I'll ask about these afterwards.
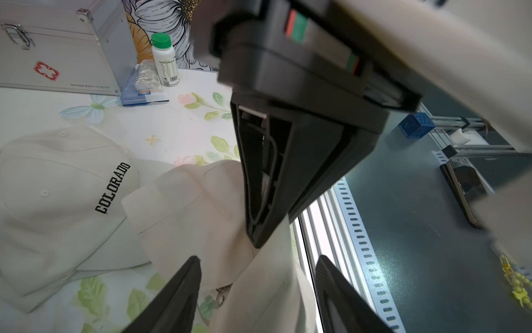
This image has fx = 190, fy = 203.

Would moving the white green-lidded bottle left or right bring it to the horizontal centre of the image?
Right
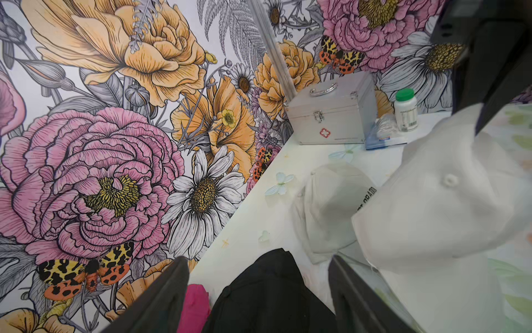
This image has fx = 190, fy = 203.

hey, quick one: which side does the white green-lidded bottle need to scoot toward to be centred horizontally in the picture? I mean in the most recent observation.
Left
